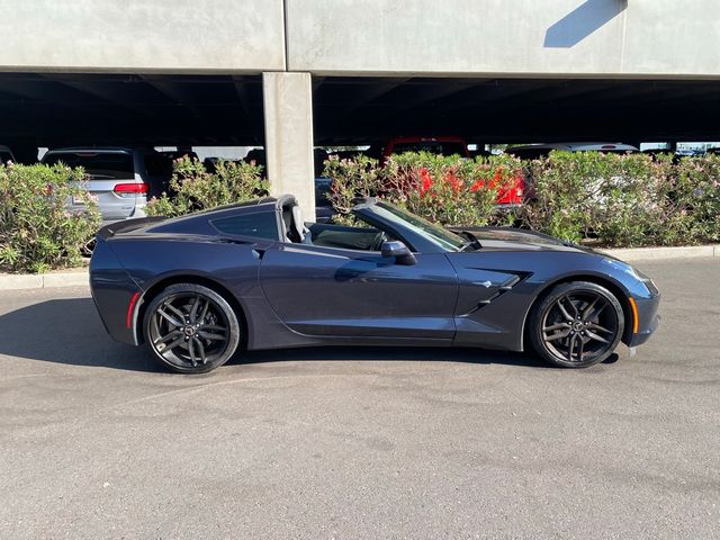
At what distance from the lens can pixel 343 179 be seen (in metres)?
8.18

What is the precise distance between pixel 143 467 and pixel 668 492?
8.92 feet

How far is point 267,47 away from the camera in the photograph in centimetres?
812

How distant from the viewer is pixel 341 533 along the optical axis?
240cm

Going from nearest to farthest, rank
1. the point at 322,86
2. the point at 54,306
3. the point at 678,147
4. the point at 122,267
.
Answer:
the point at 122,267 → the point at 54,306 → the point at 322,86 → the point at 678,147

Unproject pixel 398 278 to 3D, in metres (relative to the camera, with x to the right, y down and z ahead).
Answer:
(0.29, 0.06, 4.02)

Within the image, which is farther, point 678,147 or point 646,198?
point 678,147

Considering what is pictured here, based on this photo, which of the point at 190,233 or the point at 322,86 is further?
the point at 322,86

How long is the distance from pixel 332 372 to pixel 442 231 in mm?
1520

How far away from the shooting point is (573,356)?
4.14m

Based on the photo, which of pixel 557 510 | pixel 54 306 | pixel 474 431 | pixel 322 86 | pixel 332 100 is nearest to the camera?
pixel 557 510

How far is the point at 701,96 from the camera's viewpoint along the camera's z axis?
1638 centimetres

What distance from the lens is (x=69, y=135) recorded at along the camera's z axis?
26.4 metres

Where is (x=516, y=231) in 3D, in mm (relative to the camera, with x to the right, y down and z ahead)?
(1516, -375, 5215)

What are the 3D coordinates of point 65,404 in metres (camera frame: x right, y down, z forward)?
(-2.01, 0.92, 3.68)

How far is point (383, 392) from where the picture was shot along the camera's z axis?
12.5ft

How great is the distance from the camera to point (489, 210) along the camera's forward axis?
27.3 ft

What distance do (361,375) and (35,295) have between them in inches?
187

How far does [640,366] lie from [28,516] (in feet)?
13.5

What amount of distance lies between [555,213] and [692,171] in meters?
2.34

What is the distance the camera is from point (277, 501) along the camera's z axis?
2.63 metres

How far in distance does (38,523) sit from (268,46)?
7239 mm

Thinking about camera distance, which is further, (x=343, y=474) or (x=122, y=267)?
(x=122, y=267)
